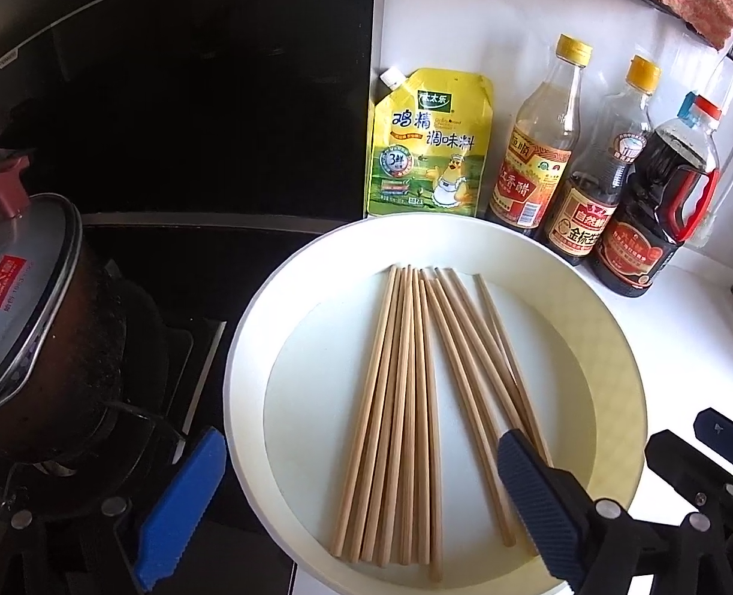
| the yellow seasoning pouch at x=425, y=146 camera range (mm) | 369 |
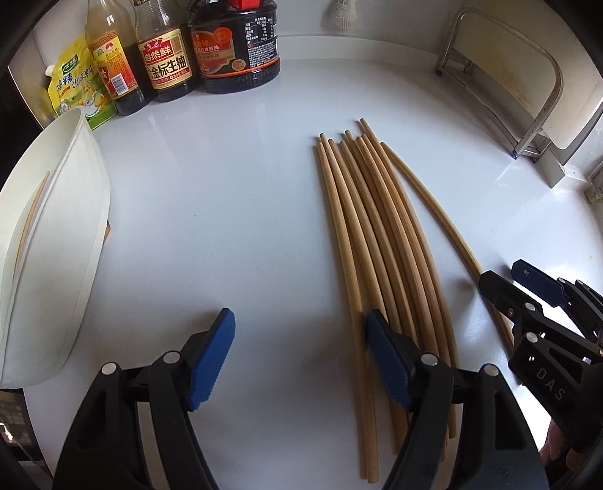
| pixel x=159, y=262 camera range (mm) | 135 |
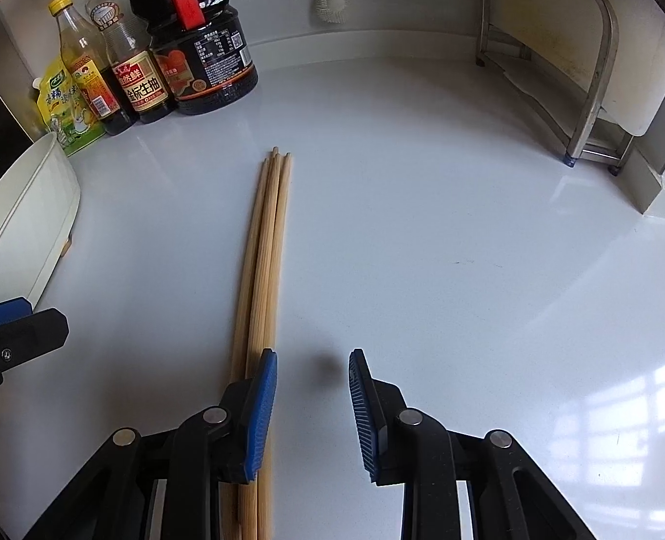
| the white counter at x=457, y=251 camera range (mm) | 156 |
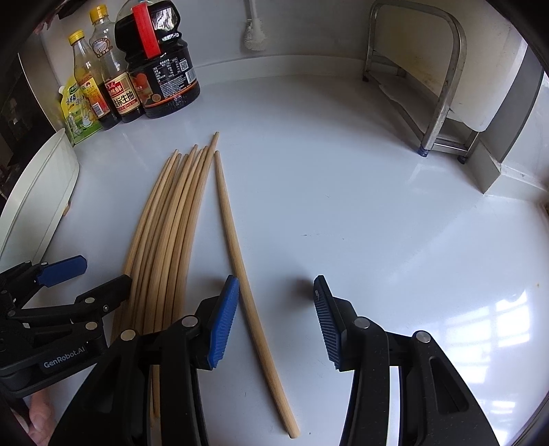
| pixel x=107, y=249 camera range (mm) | 152 |
